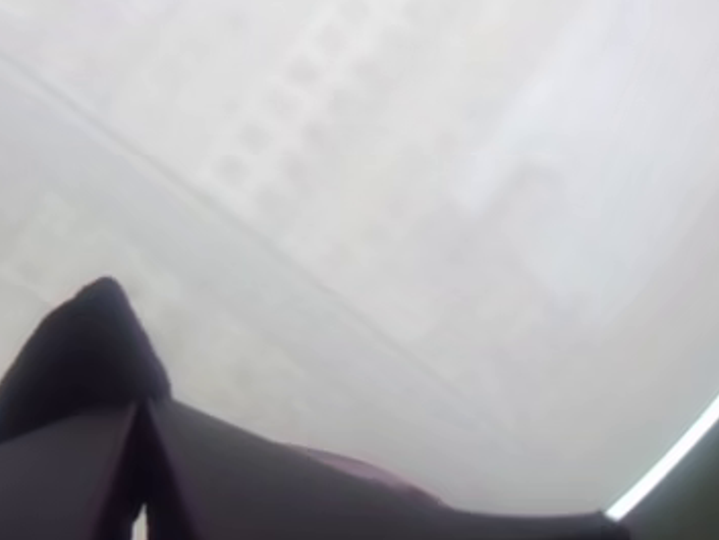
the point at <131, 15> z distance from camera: 46.9cm
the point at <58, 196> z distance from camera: 50.7cm
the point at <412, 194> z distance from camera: 56.0cm
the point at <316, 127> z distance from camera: 52.7cm
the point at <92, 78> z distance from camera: 48.0cm
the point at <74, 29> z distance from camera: 46.3cm
